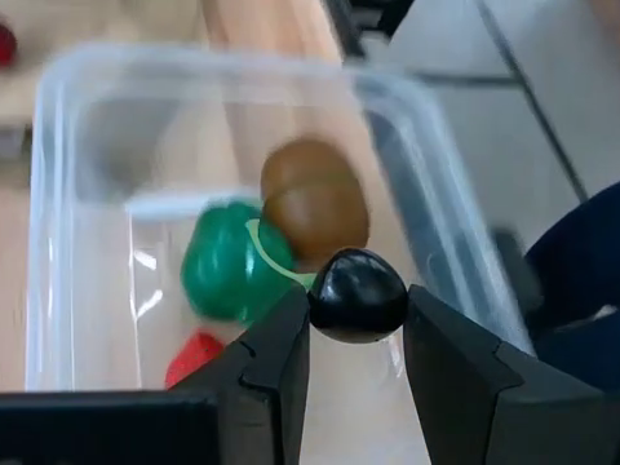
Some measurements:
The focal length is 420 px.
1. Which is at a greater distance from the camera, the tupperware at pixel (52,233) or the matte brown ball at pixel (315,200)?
That's the matte brown ball.
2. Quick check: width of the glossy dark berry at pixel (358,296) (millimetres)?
Around 23 millimetres, I'd say.
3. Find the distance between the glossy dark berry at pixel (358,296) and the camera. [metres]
0.100 metres or so.
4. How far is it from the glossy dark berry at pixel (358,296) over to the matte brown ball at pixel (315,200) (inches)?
That's roughly 3.9 inches.
